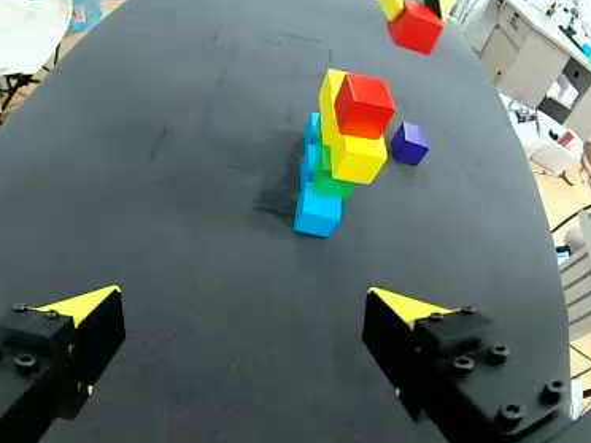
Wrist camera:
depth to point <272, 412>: 8.0 in.
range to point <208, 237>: 10.1 in.
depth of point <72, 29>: 54.4 in.
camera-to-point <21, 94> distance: 39.2 in.
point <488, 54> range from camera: 71.4 in.
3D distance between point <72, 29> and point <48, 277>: 77.7 in.
